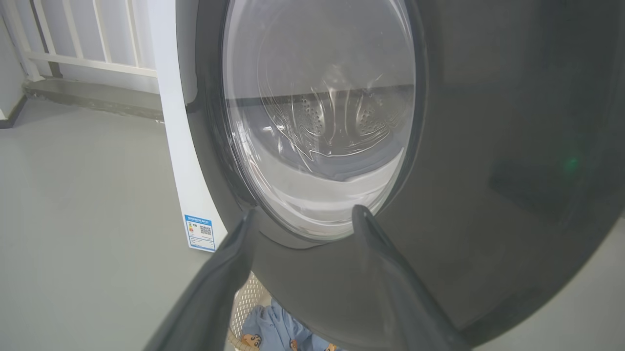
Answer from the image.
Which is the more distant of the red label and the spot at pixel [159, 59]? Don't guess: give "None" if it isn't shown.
None

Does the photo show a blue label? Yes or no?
yes

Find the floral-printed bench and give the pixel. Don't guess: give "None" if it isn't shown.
None

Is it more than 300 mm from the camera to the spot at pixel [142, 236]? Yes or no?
yes

